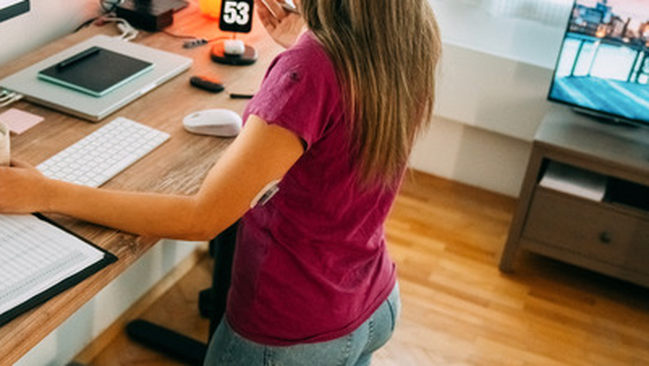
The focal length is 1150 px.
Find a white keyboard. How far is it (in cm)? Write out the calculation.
Pixel: (102, 153)
Endpoints: (46, 174), (162, 131)
Apparent size = sqrt((162 - 46)^2 + (174 - 131)^2) = 124 px
Actual size: about 19.1 cm
Distance = focal length * actual size / apparent size = 1150 * 19.1 / 124 = 177.1 cm
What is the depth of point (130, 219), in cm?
157.2
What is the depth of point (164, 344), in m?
2.554
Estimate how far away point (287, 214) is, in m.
1.566
